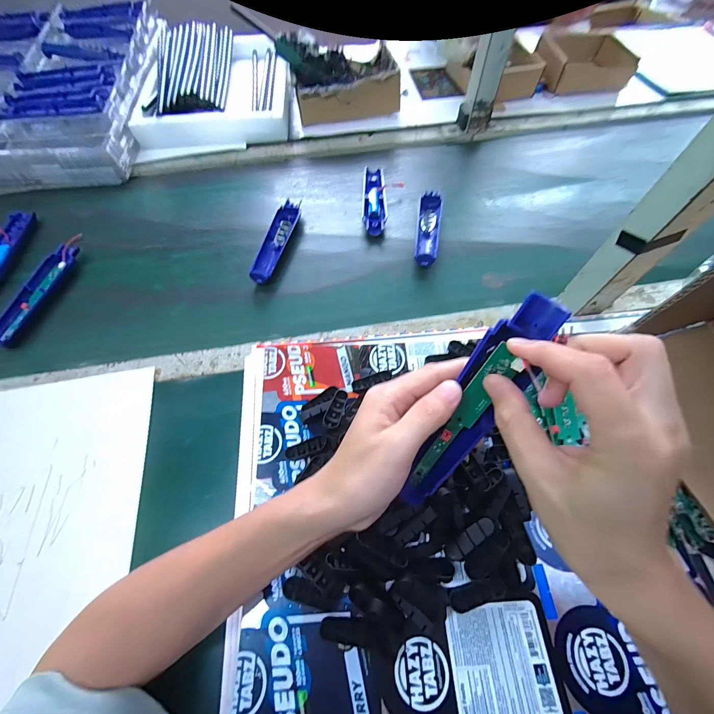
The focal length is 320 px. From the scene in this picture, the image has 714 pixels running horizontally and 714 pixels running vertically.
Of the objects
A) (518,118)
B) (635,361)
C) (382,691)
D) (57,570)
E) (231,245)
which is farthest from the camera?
(518,118)

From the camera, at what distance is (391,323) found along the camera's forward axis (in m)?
0.43

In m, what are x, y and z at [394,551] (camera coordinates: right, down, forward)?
(0.033, 0.168, 0.278)

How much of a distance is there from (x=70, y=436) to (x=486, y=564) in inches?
17.77

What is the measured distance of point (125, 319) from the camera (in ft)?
1.51

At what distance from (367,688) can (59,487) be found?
35.5cm

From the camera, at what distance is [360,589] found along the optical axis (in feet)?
0.87

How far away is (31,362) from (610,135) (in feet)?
3.50

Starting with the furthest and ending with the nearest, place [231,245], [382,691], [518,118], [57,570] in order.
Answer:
1. [518,118]
2. [231,245]
3. [57,570]
4. [382,691]

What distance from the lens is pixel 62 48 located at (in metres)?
0.68

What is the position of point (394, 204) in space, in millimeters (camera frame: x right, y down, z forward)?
(66, -270, 564)

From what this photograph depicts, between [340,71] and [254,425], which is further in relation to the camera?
[340,71]

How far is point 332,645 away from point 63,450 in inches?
13.45

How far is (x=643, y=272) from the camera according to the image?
13.82 inches

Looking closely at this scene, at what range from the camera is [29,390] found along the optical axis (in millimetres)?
382

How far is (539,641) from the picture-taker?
265mm

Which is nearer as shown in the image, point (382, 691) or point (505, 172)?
point (382, 691)

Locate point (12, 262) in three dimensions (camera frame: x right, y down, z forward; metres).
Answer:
(-0.526, -0.145, 0.493)

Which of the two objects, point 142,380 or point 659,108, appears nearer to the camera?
point 142,380

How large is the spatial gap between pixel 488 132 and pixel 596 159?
0.21 m

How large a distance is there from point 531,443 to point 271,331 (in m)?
0.36

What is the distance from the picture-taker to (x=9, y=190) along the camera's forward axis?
0.58 m

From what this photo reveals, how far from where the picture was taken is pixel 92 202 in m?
0.58
